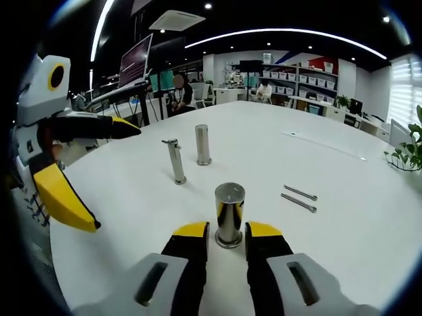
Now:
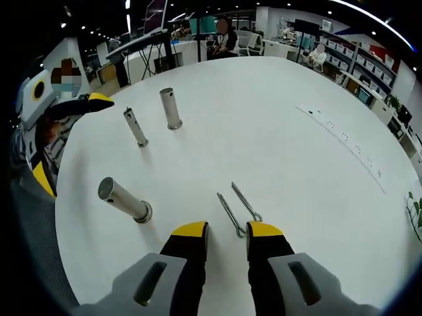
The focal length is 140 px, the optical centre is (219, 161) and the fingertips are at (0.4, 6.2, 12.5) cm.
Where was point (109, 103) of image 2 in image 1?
[135, 130]
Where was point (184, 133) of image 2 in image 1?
[218, 167]
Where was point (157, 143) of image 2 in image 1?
[197, 178]
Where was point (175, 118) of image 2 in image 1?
[206, 154]
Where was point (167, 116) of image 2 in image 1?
[199, 151]
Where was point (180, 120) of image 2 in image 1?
[207, 157]
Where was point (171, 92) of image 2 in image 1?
[204, 127]
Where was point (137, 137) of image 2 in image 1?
[176, 174]
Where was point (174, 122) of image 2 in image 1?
[206, 158]
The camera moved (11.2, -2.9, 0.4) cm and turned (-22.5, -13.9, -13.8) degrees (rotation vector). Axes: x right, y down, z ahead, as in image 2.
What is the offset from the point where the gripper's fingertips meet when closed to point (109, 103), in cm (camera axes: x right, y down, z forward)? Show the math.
Same point in image 1: (135, 130)
Lens distortion: too large to triangulate
Estimated depth ≈ 14.7 cm
Right of the camera ≈ -16.6 cm
Down from the camera ≈ -8.6 cm
From the fingertips = (right, down, depth) − fingertips = (-16.6, -8.6, 14.7) − (0.4, 6.2, 12.5) = (-17.0, -14.8, 2.2) cm
Between the fingers? no
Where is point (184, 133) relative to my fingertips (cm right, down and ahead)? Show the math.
Same point in image 1: (218, 167)
Lens distortion: small
Without the rotation = (218, 167) rotated by (22.5, 13.9, 13.8) degrees = (259, 114)
Parallax in x = 259 − 184 = 75 px
Pixels from centre = 259 − 219 = 40 px
Depth = (focal length × move right − pixels from centre × move ahead) ÷ parallax = (140 × 11.2 − 40 × 0.4) ÷ 75 = (1568 − 16) ÷ 75 = 1552 ÷ 75 = 20.7 cm
Right of the camera ≈ -5.3 cm
Down from the camera ≈ -4.3 cm
From the fingertips = (right, down, depth) − fingertips = (-5.3, -4.3, 20.7) − (0.4, 6.2, 12.5) = (-5.7, -10.5, 8.2) cm
Between the fingers? no
